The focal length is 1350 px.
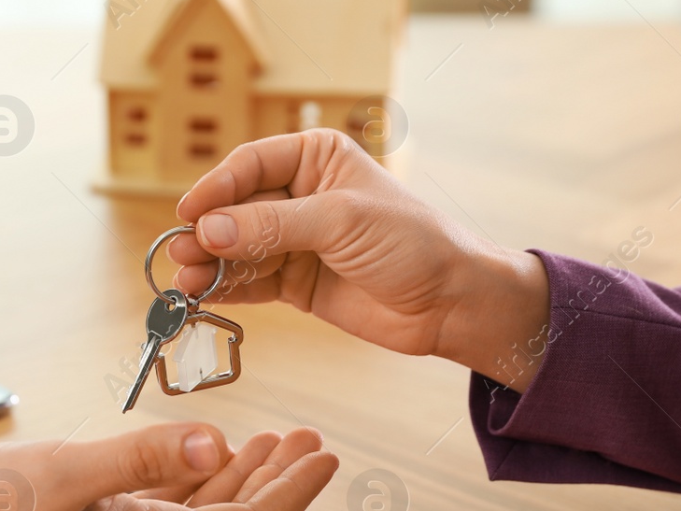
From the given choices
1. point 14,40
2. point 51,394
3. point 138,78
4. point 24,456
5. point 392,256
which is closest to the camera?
point 24,456

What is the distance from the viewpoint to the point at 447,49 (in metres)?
2.33

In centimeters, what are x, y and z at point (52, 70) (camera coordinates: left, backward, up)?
(44, -207, 29)

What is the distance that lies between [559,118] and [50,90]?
75cm

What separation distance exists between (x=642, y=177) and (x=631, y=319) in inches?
34.2

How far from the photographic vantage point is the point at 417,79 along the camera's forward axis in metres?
2.15

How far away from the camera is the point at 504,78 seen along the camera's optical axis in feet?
7.23

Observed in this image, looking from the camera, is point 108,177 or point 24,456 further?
point 108,177

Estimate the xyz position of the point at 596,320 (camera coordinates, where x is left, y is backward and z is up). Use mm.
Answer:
(-175, -951, -45)

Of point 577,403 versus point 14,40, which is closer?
point 577,403

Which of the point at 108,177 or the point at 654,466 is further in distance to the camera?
the point at 108,177

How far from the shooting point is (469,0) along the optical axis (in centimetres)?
419

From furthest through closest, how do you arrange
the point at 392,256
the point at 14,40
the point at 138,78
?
the point at 14,40
the point at 138,78
the point at 392,256

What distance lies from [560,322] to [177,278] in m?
0.26

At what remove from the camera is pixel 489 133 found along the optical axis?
1926mm

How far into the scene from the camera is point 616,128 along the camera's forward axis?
1984 mm

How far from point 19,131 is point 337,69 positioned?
482 mm

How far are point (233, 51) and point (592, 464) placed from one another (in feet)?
2.57

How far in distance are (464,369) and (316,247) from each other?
0.38 meters

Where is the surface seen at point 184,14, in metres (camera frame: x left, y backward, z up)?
(0.18, -1.56, 0.28)

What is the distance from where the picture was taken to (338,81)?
1.61 meters

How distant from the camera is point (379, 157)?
5.56ft

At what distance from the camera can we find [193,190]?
34.5 inches
